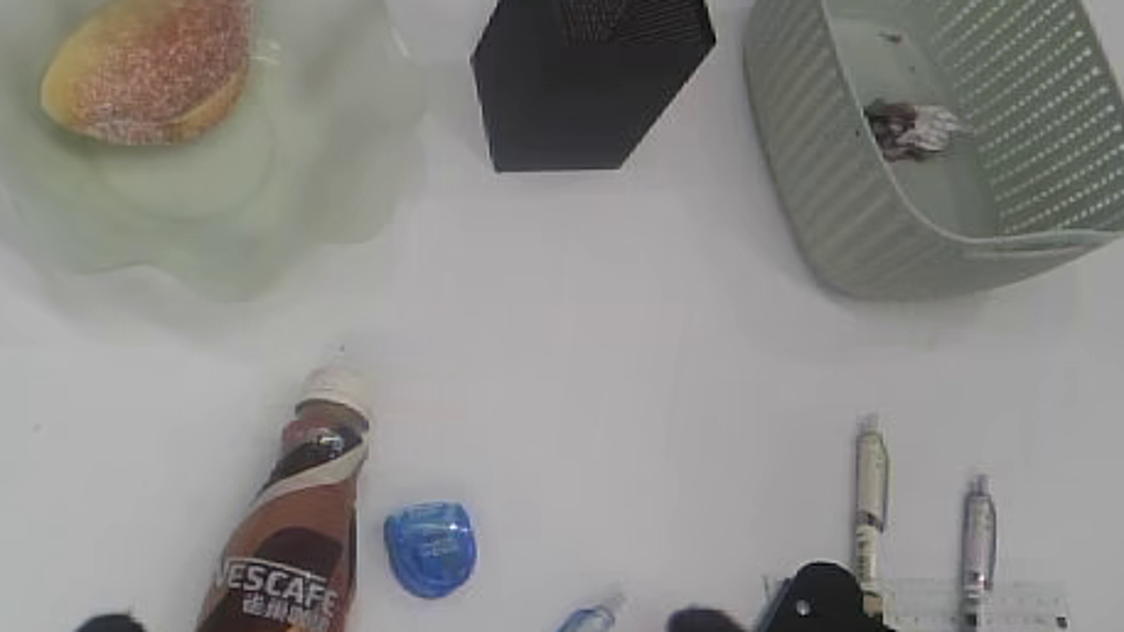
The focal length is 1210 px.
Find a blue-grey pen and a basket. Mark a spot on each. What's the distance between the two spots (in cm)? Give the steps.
Blue-grey pen: at (584, 628), depth ≈ 53.3 cm
Basket: at (950, 3), depth ≈ 69.1 cm
Offset across the image ≈ 39.8 cm
Depth offset = 69.1 − 53.3 = 15.8 cm
Total distance = √(offset across the image² + depth offset²) = √(39.8² + 15.8²) = 42.8 cm
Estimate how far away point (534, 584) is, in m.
0.544
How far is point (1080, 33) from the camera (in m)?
0.628
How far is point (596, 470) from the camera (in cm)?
57.1
